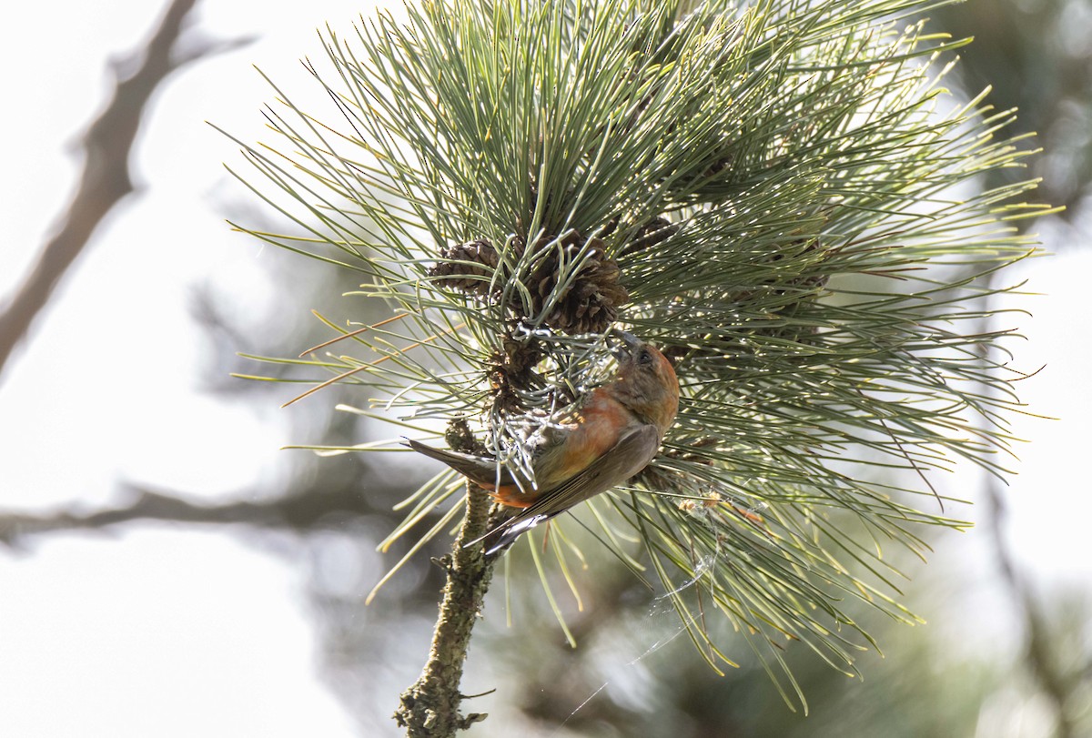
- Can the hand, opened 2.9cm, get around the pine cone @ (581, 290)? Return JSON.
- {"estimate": false}
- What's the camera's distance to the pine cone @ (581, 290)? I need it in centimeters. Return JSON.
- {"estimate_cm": 69.2}
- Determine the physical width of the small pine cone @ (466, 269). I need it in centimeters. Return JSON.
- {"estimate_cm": 2.7}
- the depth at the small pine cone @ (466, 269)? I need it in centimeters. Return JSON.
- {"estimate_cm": 70.9}
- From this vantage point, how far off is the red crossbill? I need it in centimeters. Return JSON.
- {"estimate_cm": 66.8}
